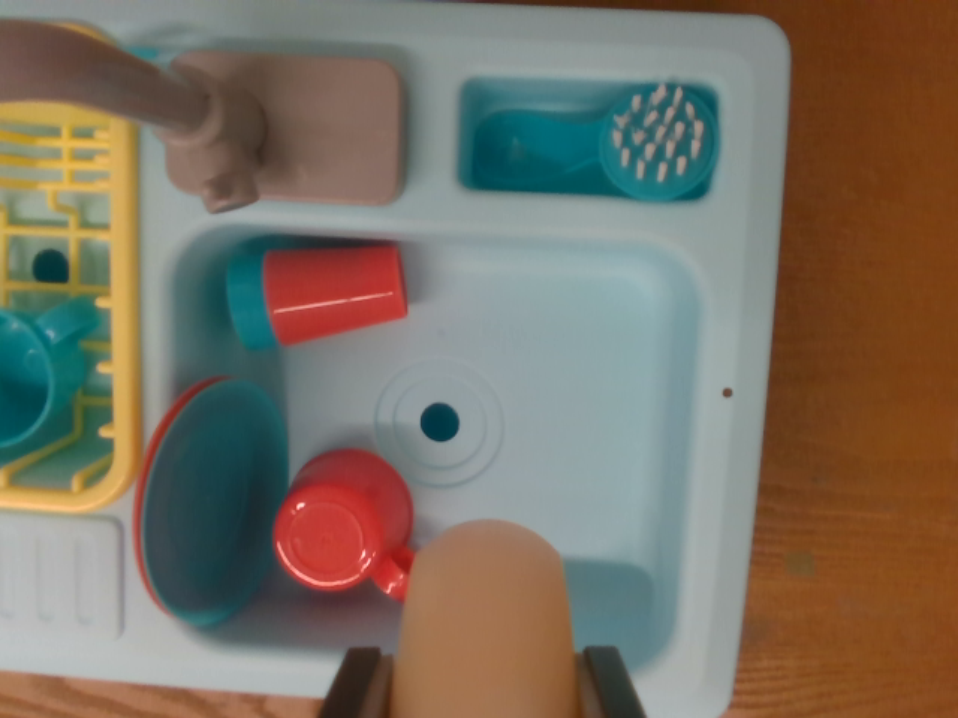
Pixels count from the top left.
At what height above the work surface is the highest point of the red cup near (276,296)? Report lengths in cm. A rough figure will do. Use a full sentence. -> Measured up from the work surface, the highest point of the red cup near (276,296) is at 8 cm.
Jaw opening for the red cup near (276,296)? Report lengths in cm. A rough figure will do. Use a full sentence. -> The true width of the red cup near (276,296) is 4 cm.
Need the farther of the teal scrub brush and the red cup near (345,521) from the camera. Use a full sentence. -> Checking the teal scrub brush against the red cup near (345,521), the farther from the camera turns out to be the red cup.
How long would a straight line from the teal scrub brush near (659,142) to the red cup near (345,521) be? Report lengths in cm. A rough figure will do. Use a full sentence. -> distance from the teal scrub brush near (659,142) to the red cup near (345,521) is roughly 19 cm
